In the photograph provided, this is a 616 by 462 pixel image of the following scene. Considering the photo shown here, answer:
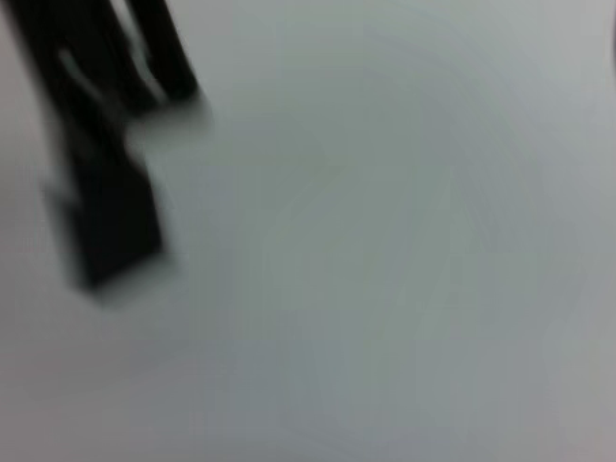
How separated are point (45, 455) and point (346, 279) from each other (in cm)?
10.7

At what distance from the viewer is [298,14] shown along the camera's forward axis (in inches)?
11.91

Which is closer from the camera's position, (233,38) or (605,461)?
(605,461)

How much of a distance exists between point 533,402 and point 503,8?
0.14 m

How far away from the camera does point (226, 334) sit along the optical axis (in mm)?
260

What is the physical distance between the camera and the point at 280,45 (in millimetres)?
298

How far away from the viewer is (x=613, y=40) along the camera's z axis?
297 millimetres

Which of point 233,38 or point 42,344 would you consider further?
point 233,38

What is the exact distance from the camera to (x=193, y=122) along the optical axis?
0.941ft

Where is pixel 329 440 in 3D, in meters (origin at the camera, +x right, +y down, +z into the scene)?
(0.006, 0.063, 0.248)

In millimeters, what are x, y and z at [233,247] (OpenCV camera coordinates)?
(-24, 6, 270)

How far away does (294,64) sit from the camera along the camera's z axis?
0.29 m

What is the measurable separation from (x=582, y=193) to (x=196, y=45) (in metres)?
0.14

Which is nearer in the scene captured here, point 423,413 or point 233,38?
point 423,413

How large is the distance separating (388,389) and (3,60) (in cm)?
18.0

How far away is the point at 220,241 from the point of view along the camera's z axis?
0.889 feet

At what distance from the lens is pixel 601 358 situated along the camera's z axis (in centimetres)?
25.7

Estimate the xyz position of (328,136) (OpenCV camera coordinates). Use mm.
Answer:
(7, -32, 284)

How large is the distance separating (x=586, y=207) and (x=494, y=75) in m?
0.06

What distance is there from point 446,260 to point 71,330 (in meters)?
0.12

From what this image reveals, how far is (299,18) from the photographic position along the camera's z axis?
0.30 m
